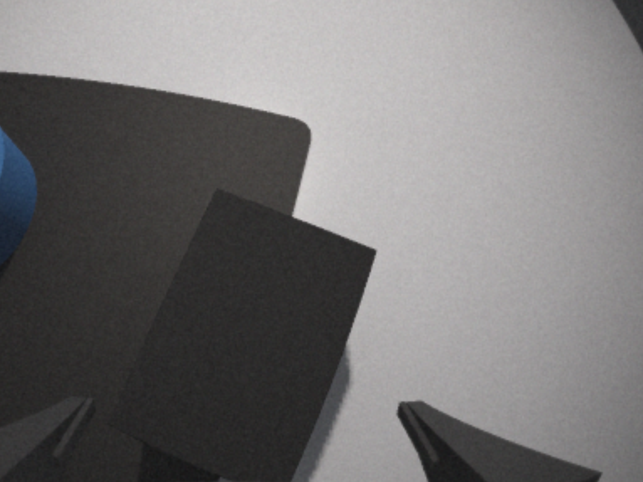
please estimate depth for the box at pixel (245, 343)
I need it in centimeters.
15.3 cm.
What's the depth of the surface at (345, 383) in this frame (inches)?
9.0 in.
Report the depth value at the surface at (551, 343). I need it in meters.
0.261 m.
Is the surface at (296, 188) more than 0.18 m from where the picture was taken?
Yes.
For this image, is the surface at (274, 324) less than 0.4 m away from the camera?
Yes.
